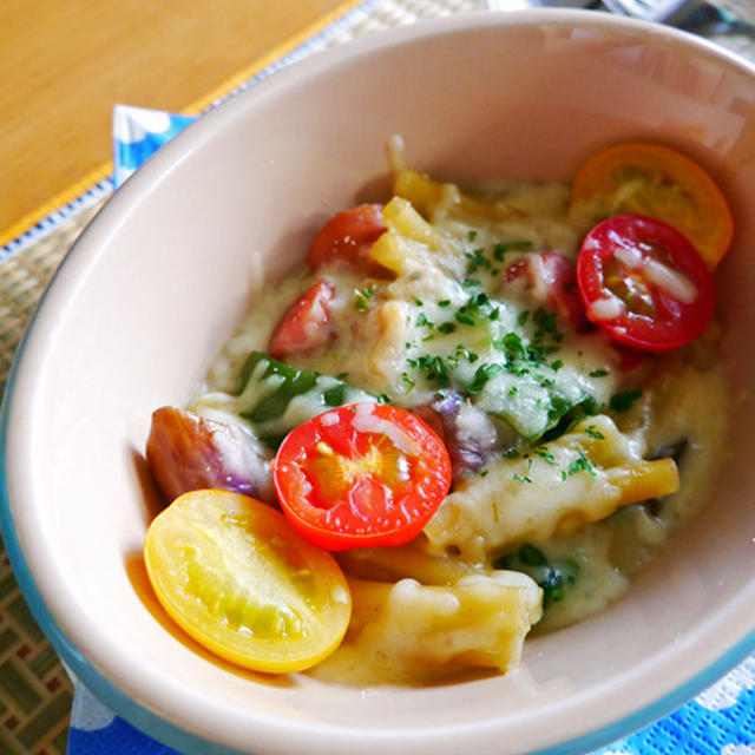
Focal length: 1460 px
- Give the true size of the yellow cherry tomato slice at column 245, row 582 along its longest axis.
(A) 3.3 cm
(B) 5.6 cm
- A
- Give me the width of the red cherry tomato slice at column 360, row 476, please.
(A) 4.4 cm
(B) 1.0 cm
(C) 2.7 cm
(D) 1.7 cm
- C
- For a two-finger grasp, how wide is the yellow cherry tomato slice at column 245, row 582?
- 2.2 cm
